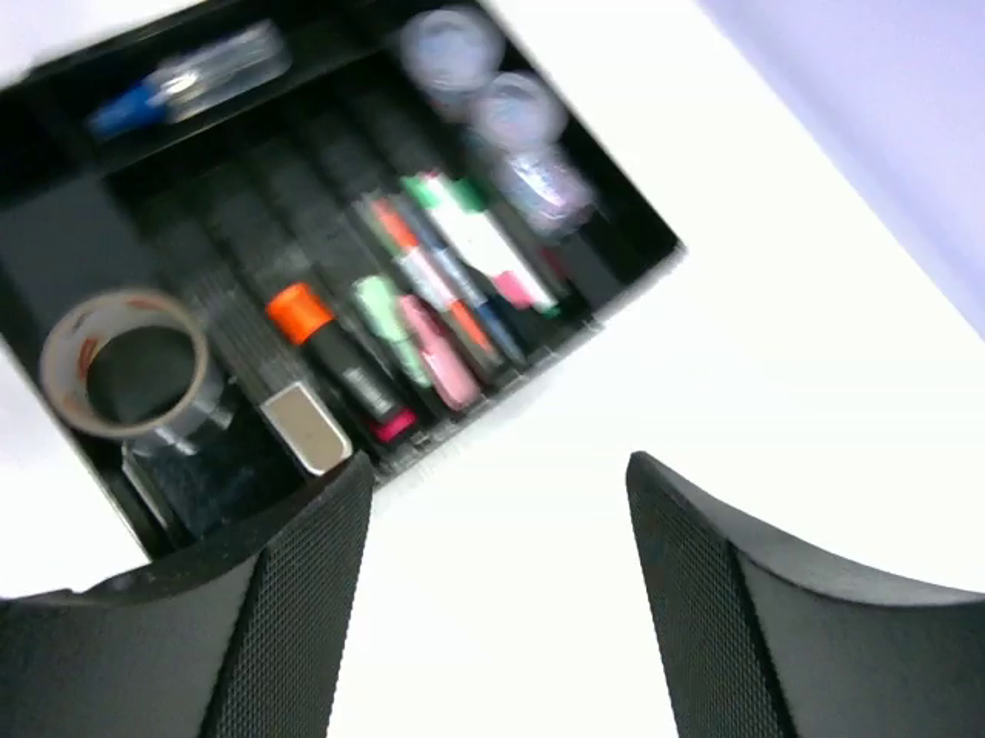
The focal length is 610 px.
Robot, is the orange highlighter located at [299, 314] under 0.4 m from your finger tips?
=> yes
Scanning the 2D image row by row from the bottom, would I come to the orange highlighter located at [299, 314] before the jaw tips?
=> no
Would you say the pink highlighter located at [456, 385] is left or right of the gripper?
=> left
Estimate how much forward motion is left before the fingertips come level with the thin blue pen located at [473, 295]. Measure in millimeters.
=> 235 mm
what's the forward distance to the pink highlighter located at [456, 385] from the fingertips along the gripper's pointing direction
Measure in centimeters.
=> 17.0 cm
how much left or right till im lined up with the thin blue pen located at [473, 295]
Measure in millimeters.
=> left: 21 mm
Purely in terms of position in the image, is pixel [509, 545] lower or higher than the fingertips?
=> lower
